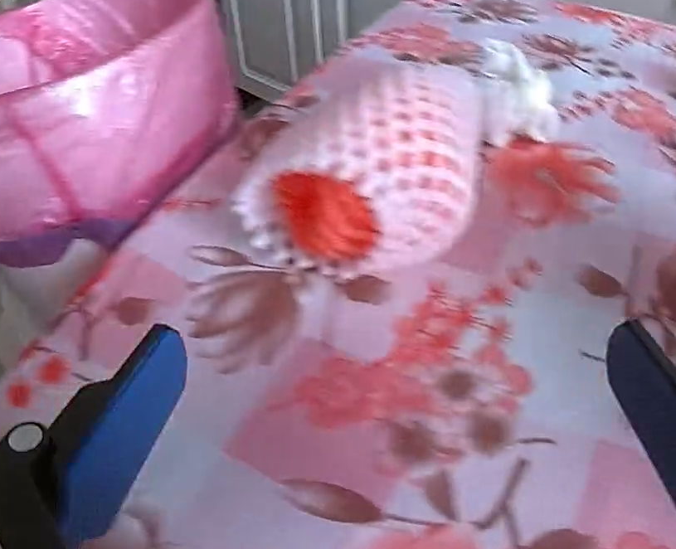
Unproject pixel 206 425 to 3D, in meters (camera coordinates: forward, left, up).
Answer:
(0.176, 0.048, -0.055)

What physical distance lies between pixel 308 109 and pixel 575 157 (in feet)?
0.541

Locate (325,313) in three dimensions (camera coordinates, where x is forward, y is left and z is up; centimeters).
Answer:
(20.5, 0.5, -1.6)

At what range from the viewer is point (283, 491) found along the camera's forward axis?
158 mm

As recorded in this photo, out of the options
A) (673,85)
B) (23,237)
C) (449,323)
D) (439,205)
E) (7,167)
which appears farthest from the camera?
(673,85)

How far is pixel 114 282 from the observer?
0.224 meters

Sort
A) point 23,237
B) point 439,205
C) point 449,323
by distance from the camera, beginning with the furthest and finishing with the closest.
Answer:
point 23,237 → point 449,323 → point 439,205

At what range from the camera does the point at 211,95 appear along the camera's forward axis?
0.967 feet

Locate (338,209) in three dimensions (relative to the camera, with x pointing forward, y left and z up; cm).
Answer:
(17.4, 0.0, 2.2)

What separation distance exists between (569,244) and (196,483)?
0.602 ft

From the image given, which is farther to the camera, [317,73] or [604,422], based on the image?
[317,73]

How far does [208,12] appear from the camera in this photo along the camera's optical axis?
268mm

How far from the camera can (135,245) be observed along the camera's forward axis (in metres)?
0.241

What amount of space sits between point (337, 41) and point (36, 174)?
0.883 m

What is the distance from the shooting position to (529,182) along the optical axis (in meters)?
0.246

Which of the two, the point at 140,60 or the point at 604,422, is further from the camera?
the point at 140,60

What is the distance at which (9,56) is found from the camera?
337mm

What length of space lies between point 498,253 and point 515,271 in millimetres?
12

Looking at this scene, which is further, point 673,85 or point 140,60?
point 673,85

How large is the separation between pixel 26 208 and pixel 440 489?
0.237 metres

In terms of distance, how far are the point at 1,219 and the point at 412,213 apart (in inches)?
8.72

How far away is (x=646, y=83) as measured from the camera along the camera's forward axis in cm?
31.2

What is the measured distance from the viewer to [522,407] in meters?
0.168
